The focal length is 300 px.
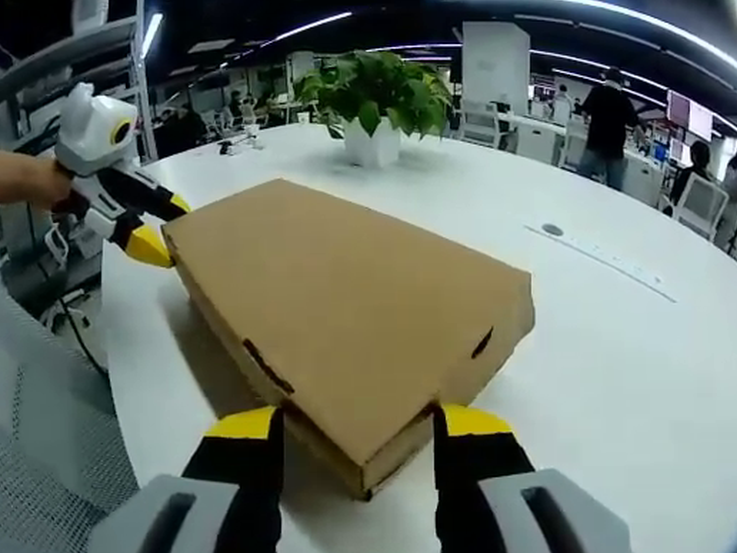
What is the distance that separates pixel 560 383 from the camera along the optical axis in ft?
0.67

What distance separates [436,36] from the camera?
4501 millimetres

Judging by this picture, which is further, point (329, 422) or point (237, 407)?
point (237, 407)

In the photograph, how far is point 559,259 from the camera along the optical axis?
1.178 feet

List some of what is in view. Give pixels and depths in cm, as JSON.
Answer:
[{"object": "potted plant", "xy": [376, 96], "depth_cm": 56.3}]

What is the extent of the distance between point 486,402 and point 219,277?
0.20 metres

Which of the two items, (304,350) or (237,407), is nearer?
(304,350)

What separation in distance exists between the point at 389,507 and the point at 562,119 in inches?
223.07

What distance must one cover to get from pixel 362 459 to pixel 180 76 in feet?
24.08

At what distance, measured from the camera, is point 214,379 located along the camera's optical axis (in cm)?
21.5

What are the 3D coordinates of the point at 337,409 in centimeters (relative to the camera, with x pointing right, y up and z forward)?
(-1.1, -4.8, 10.0)

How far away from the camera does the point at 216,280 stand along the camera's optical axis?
0.17m

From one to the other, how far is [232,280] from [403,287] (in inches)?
3.97

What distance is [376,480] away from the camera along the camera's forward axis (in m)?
0.10

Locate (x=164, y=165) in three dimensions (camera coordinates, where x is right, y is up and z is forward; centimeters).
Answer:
(-90.7, 50.5, 105.9)

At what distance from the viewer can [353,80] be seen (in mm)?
537

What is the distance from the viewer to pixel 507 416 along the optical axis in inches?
7.33

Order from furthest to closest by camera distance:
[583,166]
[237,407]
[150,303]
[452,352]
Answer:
[583,166], [150,303], [237,407], [452,352]
